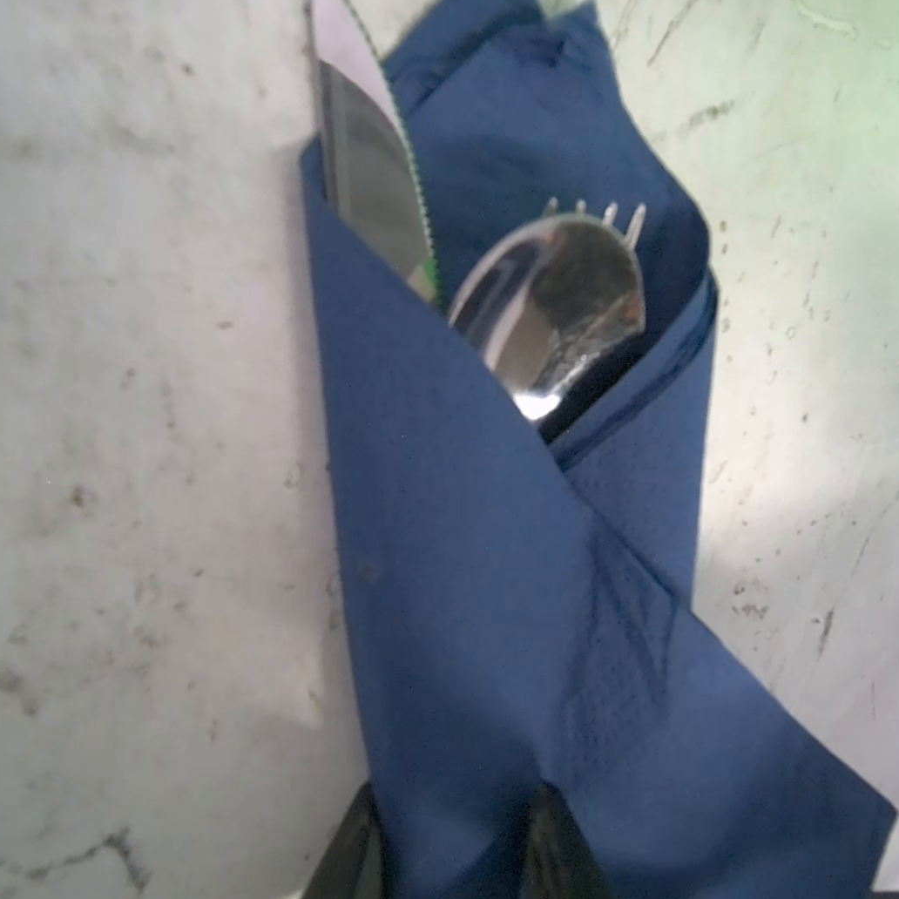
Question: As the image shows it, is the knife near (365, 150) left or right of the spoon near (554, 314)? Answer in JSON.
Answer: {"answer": "left"}

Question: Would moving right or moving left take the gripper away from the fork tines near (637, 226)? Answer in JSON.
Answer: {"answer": "left"}

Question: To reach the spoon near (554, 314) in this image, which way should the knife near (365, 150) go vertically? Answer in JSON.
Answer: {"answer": "down"}

